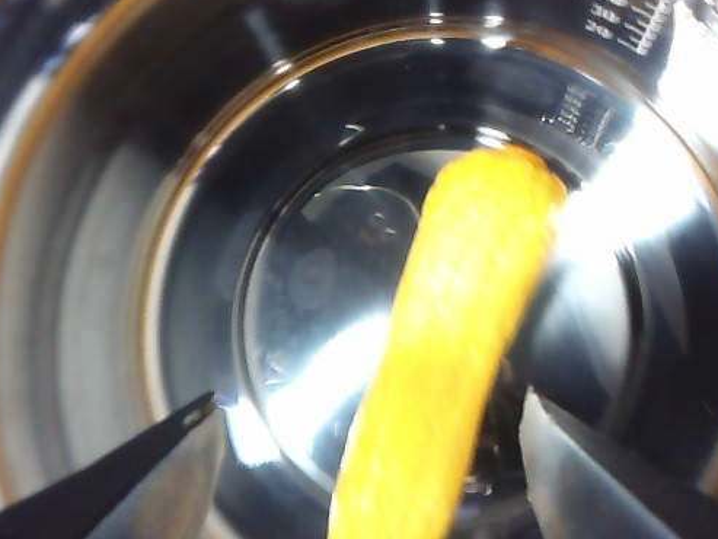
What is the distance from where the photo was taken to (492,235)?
177mm

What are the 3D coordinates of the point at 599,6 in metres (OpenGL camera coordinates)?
(0.063, 0.069, -0.174)

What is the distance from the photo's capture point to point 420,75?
0.729 ft

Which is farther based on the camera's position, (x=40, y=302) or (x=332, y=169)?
(x=332, y=169)

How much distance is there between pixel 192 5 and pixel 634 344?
0.169m

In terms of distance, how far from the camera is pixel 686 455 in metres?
0.184

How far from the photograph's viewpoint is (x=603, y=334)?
21.5 centimetres

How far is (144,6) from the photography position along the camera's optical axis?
0.590 ft

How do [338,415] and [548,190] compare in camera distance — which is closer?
[548,190]

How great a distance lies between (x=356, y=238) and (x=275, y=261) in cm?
3.2

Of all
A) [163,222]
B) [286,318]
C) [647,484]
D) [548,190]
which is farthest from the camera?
[286,318]

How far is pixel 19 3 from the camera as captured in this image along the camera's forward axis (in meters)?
0.167

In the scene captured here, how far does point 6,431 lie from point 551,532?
133 mm

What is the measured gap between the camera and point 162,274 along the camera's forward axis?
0.226 metres

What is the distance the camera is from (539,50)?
0.653 ft

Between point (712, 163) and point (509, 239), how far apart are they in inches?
2.43

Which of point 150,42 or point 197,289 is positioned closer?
point 150,42

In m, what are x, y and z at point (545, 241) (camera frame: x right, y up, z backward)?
(0.051, 0.008, -0.179)

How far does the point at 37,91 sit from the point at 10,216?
33 mm

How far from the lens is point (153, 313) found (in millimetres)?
223

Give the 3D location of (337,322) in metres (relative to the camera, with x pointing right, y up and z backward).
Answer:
(-0.008, -0.020, -0.242)

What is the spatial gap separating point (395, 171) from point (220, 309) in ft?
0.271

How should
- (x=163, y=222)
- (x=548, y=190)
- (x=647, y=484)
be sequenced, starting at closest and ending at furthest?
(x=647, y=484), (x=548, y=190), (x=163, y=222)
